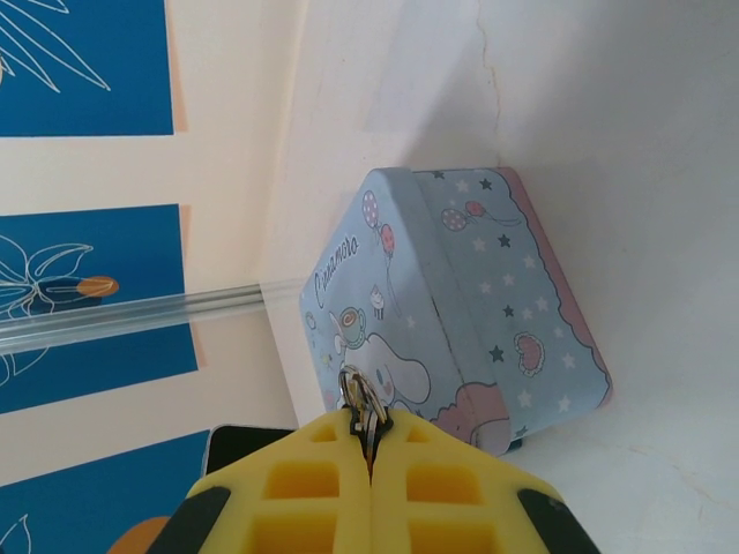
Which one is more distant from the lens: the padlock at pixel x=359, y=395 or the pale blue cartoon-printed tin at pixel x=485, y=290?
The farther one is the pale blue cartoon-printed tin.

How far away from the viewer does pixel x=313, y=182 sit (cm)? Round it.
That's 50cm.

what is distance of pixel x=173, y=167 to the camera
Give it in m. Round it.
Around 0.59m.

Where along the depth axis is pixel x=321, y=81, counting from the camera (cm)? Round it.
Pixel x=321, y=81 sits about 44cm away.

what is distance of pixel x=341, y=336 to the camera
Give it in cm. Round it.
Looks like 27cm.

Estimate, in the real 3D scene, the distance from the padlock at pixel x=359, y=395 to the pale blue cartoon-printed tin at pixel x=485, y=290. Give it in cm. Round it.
About 11cm.

